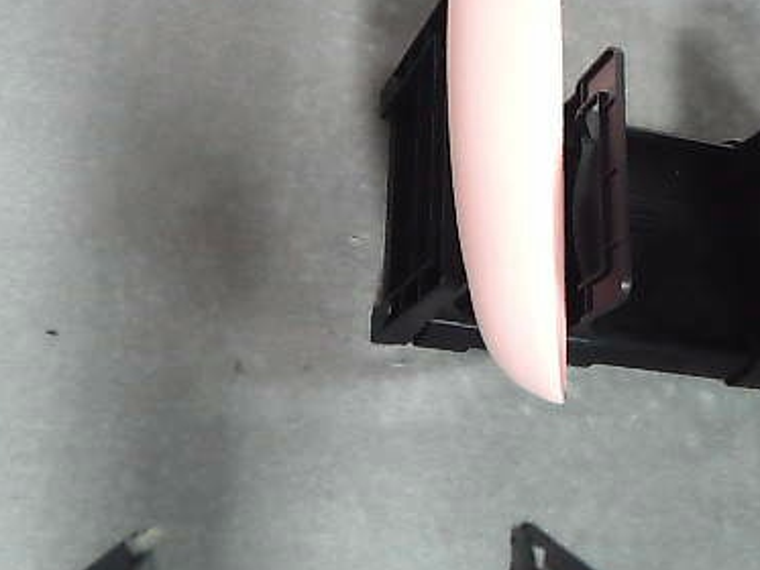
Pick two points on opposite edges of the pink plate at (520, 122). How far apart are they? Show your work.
Real size ≈ 2.9 cm
Edges: (450, 124), (560, 122)
Size in pixels = √((560 − 450)² + (124 − 122)²) = 110 px
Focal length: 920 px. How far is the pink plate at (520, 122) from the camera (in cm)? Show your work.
Distance = focal length × real size ÷ size in pixels = 920 × 2.9 ÷ 110 = 24.3 cm
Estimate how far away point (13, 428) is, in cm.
34.4
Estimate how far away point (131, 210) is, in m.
0.379
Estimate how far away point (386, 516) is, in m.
0.372
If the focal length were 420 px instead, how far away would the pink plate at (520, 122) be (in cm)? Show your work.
Distance = focal length × real size ÷ size in pixels = 420 × 2.9 ÷ 110 = 11.1 cm
